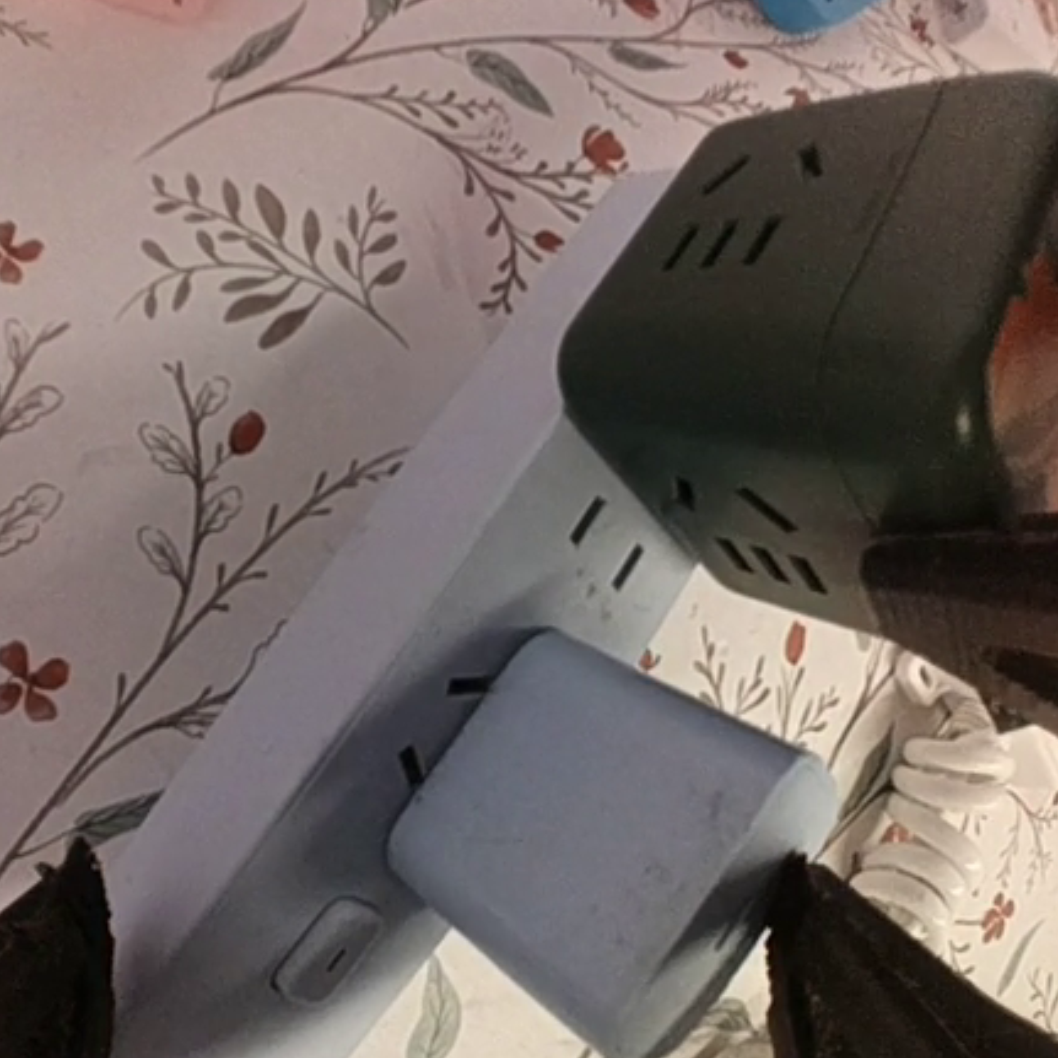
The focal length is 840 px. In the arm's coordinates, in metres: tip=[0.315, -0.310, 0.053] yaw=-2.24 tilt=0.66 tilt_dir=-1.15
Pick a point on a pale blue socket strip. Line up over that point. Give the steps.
Pale blue socket strip: at (322, 779)
Where the gripper would land: (440, 920)
Offset right in the picture ≈ -0.012 m
Offset up in the picture ≈ 0.017 m
Picture right, in the arm's axes = (cos(yaw), sin(yaw)) = (cos(-2.24), sin(-2.24)) = (-0.620, -0.784)
Picture up, in the arm's axes = (-sin(yaw), cos(yaw)) = (0.784, -0.620)
Move = offset right · picture right + offset up · picture up = -0.012 · (-0.620, -0.784) + 0.017 · (0.784, -0.620) = (0.021, -0.001) m
Target = tip + move = (0.315, -0.310) + (0.021, -0.001) = (0.336, -0.311) m
Distance to move = √(0.021² + (-0.001)²) = 0.021 m
Lined up before moving (within 0.02 m)? 0.021 ≥ 0.02, so no
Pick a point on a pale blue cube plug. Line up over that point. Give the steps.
Pale blue cube plug: at (605, 865)
Where the gripper would land: (440, 920)
Offset right in the picture ≈ 0.015 m
Offset up in the picture ≈ 0.009 m
Picture right, in the arm's axes = (cos(yaw), sin(yaw)) = (cos(-2.24), sin(-2.24)) = (-0.620, -0.784)
Picture up, in the arm's axes = (-sin(yaw), cos(yaw)) = (0.784, -0.620)
Move = offset right · picture right + offset up · picture up = 0.015 · (-0.620, -0.784) + 0.009 · (0.784, -0.620) = (-0.002, -0.017) m
Target = tip + move = (0.315, -0.310) + (-0.002, -0.017) = (0.313, -0.327) m
Distance to move = √((-0.002)² + (-0.017)²) = 0.017 m
Lined up before moving (within 0.02 m)? 0.017 < 0.02, so yes
